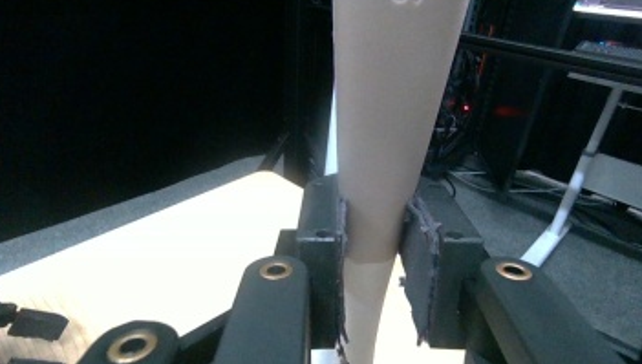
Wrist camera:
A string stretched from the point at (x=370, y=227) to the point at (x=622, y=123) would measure 1.92 m.
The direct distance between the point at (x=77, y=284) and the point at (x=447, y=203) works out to 0.50 m.
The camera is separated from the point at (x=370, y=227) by 0.09 m.
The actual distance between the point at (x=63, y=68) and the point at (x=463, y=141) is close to 1.75 m.
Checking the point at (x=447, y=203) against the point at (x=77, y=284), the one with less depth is the point at (x=447, y=203).
